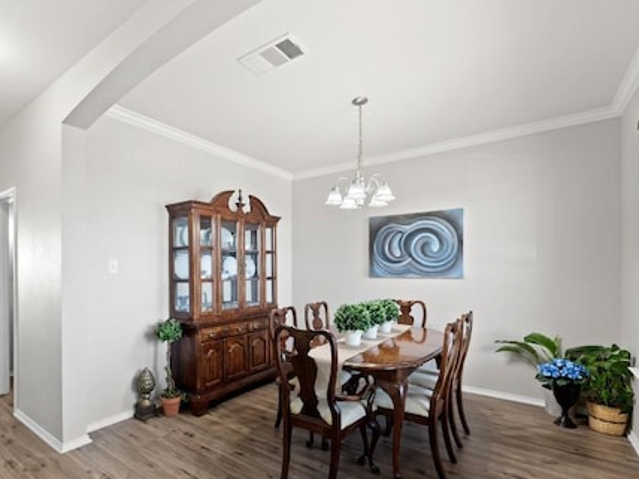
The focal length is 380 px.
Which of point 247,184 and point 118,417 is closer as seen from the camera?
point 118,417

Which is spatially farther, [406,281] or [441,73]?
[406,281]

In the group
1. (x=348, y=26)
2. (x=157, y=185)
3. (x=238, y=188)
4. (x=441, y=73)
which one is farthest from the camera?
(x=238, y=188)

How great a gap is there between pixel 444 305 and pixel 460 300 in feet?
0.55

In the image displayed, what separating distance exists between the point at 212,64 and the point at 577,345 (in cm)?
383

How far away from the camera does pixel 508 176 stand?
163 inches

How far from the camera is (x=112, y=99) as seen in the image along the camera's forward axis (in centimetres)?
244

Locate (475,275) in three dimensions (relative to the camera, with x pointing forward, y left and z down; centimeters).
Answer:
(422, -155, 39)

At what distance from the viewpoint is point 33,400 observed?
267 cm

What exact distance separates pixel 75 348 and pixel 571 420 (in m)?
3.97

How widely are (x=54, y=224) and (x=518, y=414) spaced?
4.15m

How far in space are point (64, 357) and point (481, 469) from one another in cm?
293

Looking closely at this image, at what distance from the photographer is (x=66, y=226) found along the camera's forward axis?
2.52 m

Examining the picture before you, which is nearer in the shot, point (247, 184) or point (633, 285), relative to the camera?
point (633, 285)

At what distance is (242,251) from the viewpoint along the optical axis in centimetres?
393

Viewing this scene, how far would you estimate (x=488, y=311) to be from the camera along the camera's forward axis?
163 inches

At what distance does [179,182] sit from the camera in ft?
12.2

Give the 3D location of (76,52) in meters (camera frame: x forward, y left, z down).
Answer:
(2.29, 1.55, -1.19)

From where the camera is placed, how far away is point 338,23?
223 centimetres

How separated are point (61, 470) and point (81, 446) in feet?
1.03

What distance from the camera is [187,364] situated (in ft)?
10.7

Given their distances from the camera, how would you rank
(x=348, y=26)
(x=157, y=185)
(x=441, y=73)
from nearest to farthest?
(x=348, y=26), (x=441, y=73), (x=157, y=185)

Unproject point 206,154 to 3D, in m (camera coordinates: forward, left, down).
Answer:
(4.06, 1.25, -0.92)
